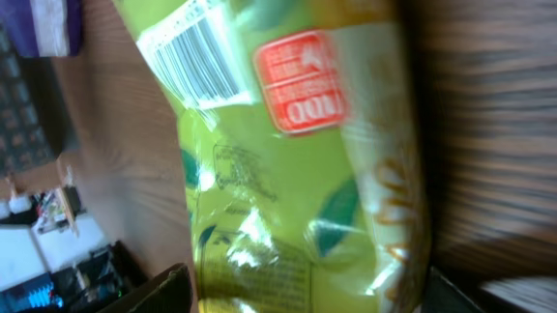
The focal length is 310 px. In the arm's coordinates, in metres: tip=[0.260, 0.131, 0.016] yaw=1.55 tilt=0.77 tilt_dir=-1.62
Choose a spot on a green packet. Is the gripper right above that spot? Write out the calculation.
Green packet: pixel (278, 68)
Going straight down, the gripper lands at: (305, 281)
Error right in the picture ≈ 0.000 m
Error up in the picture ≈ 0.063 m
Picture right, in the arm's axes = (cos(yaw), sin(yaw)) = (cos(1.55), sin(1.55)) = (0.021, 1.000)
Picture up, in the arm's axes = (-sin(yaw), cos(yaw)) = (-1.000, 0.021)
Move = error right * picture right + error up * picture up = 0.000 * (0.021, 1.000) + 0.063 * (-1.000, 0.021) = (-0.063, 0.001) m
Target = tip + move = (0.260, 0.131) + (-0.063, 0.001) = (0.197, 0.132) m
Distance to move = sqrt((-0.063)^2 + 0.001^2) = 0.063 m
Lined up (within 0.02 m)? 0.063 >= 0.02, so no
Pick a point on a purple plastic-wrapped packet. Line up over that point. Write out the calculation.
Purple plastic-wrapped packet: pixel (40, 16)
Going straight down, the gripper lands at: (305, 281)
Error right in the picture ≈ -0.323 m
Error up in the picture ≈ 0.081 m
Picture right, in the arm's axes = (cos(yaw), sin(yaw)) = (cos(1.55), sin(1.55)) = (0.021, 1.000)
Picture up, in the arm's axes = (-sin(yaw), cos(yaw)) = (-1.000, 0.021)
Move = error right * picture right + error up * picture up = -0.323 * (0.021, 1.000) + 0.081 * (-1.000, 0.021) = (-0.088, -0.321) m
Target = tip + move = (0.260, 0.131) + (-0.088, -0.321) = (0.172, -0.190) m
Distance to move = sqrt((-0.088)^2 + (-0.321)^2) = 0.333 m
Already lined up (within 0.02 m)? 0.333 >= 0.02, so no
